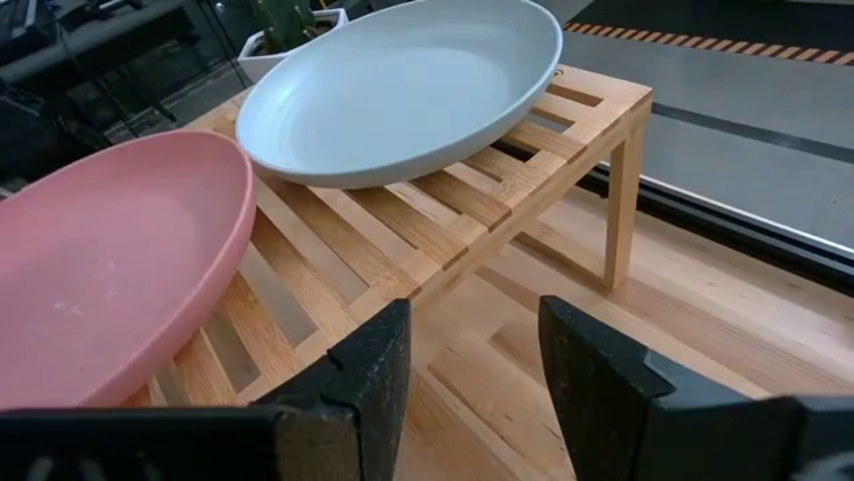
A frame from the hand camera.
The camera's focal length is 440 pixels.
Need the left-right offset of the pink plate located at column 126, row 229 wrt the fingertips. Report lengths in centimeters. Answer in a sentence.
The lateral offset of the pink plate located at column 126, row 229 from the gripper fingertips is 17 centimeters left.
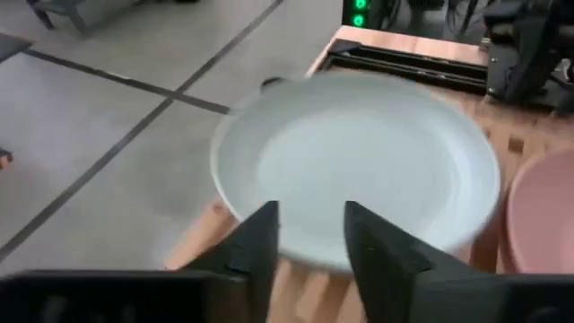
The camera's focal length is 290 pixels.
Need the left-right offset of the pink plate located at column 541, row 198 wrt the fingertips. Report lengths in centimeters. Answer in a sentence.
The lateral offset of the pink plate located at column 541, row 198 from the gripper fingertips is 17 centimeters right.
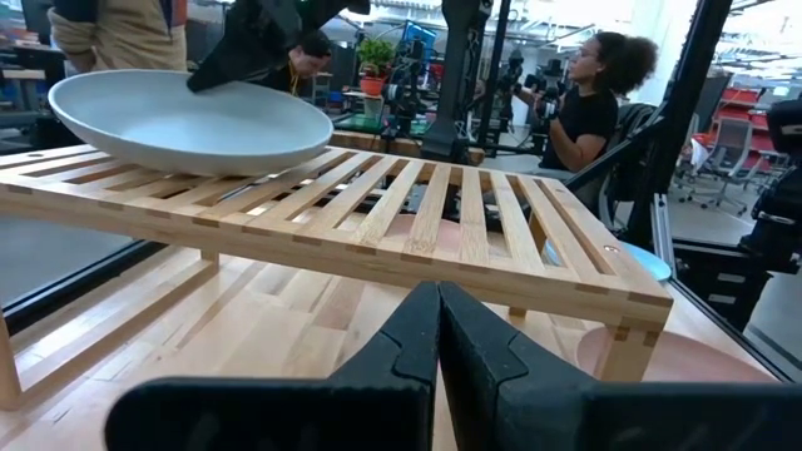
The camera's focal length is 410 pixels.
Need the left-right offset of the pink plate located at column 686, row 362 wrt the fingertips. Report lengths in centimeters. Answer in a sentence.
The lateral offset of the pink plate located at column 686, row 362 from the gripper fingertips is 28 centimeters right.
